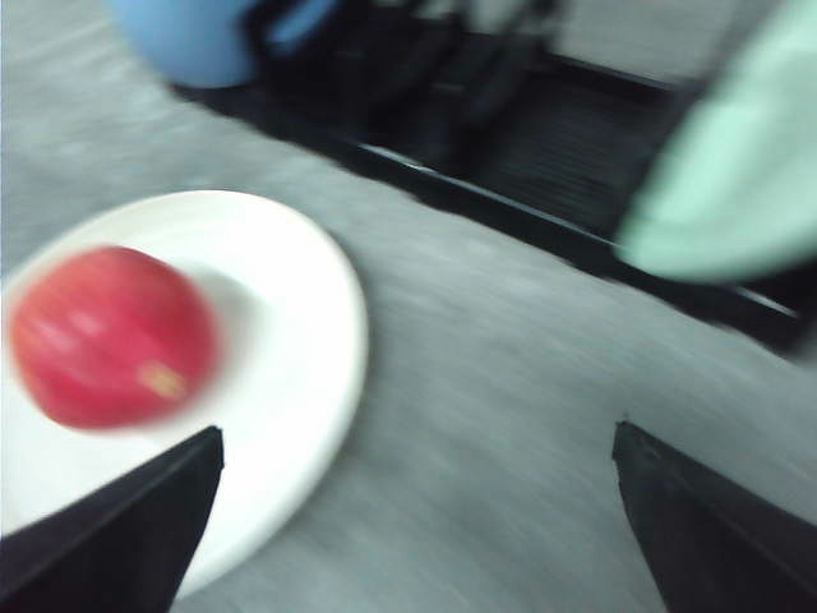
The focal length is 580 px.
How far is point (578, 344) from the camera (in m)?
0.257
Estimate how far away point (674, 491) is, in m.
0.099
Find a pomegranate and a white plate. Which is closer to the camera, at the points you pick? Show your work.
Pomegranate: pixel (115, 335), depth: about 21.7 cm
White plate: pixel (282, 286), depth: about 29.2 cm
Comparison: 21.7 < 29.2
Answer: pomegranate
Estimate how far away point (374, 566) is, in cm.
22.4
